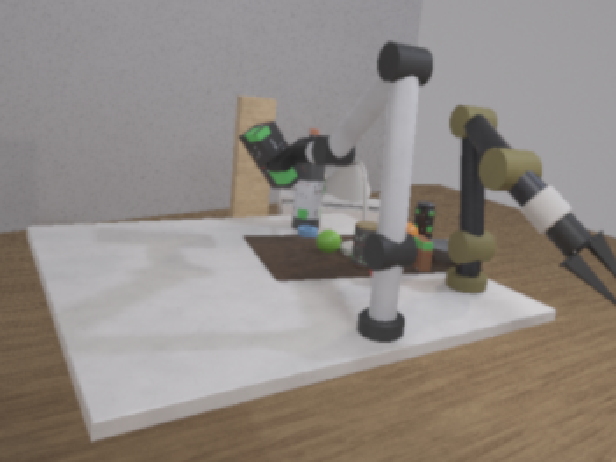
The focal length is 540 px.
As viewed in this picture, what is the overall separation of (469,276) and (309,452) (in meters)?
0.92

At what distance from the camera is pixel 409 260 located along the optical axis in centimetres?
97.0

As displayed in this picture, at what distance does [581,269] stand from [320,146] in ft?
1.96

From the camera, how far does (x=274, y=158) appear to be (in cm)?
133.9

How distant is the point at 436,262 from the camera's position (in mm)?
1472

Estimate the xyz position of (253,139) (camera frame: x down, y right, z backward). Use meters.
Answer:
(-0.228, -0.132, -1.379)

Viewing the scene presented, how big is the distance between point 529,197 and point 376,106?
1.081 ft

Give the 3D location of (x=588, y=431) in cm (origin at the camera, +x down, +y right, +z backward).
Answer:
(77.9, 108.1, -199.3)

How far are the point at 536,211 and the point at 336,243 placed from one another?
638mm

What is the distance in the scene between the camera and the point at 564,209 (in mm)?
898

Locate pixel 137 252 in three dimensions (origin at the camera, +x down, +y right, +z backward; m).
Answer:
(0.047, -0.397, -1.386)

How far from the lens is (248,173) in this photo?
289.1 cm

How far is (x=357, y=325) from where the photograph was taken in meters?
1.02

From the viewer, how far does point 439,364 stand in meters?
2.46

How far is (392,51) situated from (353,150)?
335 mm

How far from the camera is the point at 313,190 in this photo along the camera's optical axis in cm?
165.8

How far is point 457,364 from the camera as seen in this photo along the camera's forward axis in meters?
2.46

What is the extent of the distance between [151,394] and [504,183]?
0.65 metres
